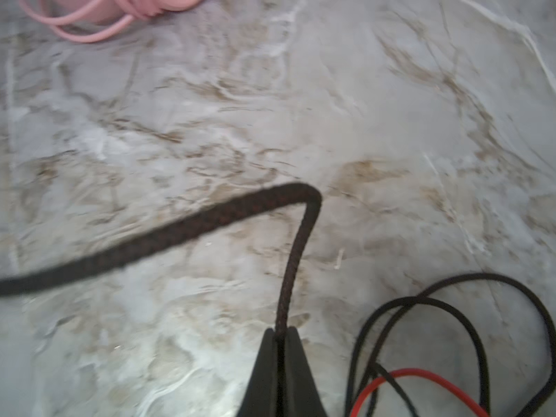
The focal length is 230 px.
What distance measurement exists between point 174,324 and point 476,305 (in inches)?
9.12

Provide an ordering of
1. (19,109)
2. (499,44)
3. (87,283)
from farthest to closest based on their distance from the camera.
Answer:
1. (19,109)
2. (499,44)
3. (87,283)

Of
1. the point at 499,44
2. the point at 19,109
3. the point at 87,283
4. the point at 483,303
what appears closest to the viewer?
the point at 483,303

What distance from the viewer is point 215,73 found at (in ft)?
0.810

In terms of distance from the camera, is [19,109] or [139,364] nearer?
[139,364]

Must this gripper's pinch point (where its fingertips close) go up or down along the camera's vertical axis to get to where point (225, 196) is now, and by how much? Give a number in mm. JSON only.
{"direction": "up", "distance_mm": 60}

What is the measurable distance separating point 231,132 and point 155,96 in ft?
0.308

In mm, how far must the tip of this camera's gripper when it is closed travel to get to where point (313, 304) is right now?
94

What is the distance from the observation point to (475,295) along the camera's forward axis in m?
0.176

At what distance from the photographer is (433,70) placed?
0.228 metres

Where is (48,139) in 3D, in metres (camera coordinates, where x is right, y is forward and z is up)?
(-0.234, 0.241, 0.066)

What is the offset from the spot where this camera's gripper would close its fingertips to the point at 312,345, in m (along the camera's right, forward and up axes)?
(0.026, 0.081, -0.046)

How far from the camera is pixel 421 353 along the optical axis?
169mm

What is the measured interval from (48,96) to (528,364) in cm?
48.5

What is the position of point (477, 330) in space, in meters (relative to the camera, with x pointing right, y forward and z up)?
(0.145, 0.170, -0.083)

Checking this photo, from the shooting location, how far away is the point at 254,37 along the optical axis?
0.256 metres

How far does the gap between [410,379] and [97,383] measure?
232 millimetres

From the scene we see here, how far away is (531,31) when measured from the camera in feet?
0.760

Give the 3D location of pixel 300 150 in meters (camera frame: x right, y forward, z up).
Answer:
(0.021, 0.217, 0.051)

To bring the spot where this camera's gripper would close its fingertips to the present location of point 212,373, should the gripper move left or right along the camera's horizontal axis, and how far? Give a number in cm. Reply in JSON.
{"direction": "left", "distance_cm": 4.9}

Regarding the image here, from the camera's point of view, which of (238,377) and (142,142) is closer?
(238,377)

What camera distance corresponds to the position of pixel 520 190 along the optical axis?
0.633ft

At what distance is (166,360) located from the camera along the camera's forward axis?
0.181m

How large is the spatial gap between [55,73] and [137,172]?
0.540 ft

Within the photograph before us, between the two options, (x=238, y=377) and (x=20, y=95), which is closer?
(x=238, y=377)

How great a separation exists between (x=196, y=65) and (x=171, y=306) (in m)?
0.227

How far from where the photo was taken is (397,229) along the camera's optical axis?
0.192 meters
